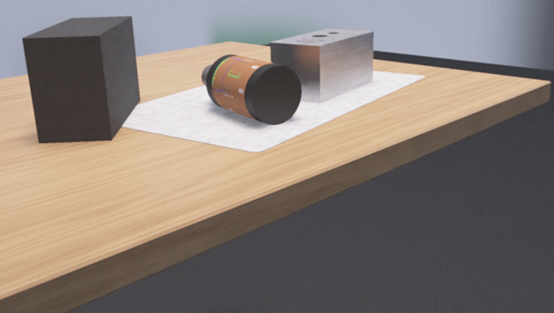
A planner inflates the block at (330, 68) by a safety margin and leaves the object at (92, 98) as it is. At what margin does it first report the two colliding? approx. 0.168m
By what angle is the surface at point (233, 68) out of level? approx. 40°
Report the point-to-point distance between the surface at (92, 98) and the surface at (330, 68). approx. 0.290m
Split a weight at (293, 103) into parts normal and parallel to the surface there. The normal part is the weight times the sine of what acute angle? approx. 0°
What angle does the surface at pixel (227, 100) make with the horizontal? approx. 73°
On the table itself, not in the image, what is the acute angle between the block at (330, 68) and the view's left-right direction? approx. 55°
